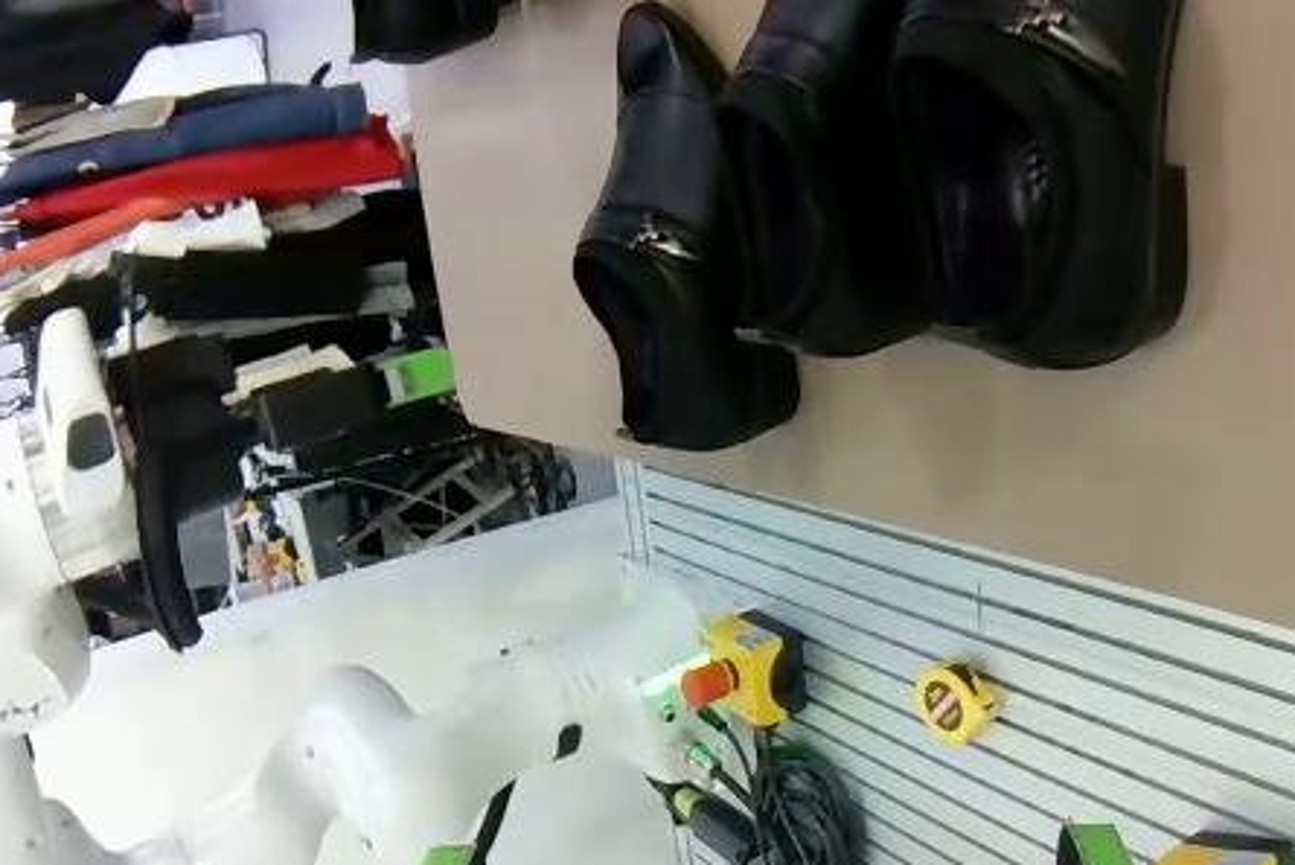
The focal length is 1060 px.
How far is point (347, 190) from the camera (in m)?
1.747
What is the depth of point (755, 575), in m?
0.972
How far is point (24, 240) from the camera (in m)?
1.518
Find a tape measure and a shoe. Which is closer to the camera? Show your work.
Tape measure: at (961, 703), depth: about 74.7 cm
Shoe: at (656, 260), depth: about 54.9 cm
Compare the depths: 54.9 < 74.7
Answer: shoe
